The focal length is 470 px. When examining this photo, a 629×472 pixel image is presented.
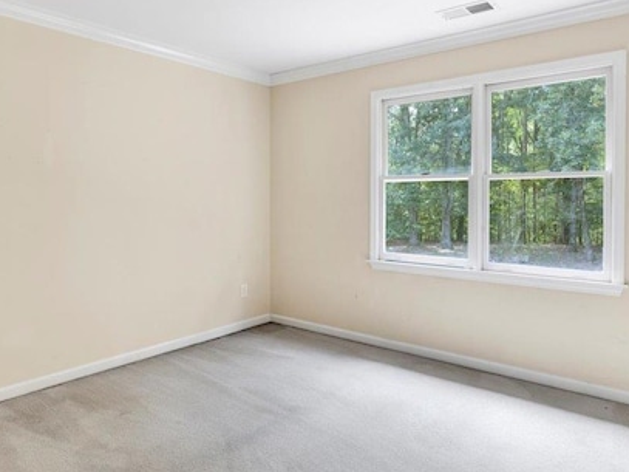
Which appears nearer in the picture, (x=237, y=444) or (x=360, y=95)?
(x=237, y=444)

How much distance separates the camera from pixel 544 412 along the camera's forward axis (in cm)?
285

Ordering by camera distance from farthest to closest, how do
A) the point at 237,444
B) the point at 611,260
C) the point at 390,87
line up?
the point at 390,87 → the point at 611,260 → the point at 237,444

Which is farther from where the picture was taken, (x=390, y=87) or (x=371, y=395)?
(x=390, y=87)

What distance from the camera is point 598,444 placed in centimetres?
248

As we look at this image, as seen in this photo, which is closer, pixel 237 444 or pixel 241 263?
pixel 237 444

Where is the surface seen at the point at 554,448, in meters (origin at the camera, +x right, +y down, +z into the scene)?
(1.21, 1.06, 2.45)

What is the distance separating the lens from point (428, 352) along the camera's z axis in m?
3.80

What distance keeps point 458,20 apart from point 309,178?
6.22ft

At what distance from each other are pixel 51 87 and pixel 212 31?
116 centimetres

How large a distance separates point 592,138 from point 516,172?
512mm

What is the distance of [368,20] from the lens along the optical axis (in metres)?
3.17

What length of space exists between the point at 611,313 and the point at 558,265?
0.42 meters

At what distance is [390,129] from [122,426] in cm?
292

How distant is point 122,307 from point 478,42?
10.8ft

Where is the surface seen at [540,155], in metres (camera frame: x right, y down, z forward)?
(1.56, -0.56, 3.24)

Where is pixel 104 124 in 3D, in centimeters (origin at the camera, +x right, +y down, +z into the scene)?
(-152, -81, 338)

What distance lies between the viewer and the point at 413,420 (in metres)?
2.76

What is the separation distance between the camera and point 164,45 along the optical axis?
12.0 ft

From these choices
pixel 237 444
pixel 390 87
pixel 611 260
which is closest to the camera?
pixel 237 444

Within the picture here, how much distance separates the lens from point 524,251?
3368 mm

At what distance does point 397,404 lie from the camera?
2.96 meters

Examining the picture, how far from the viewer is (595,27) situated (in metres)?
2.91
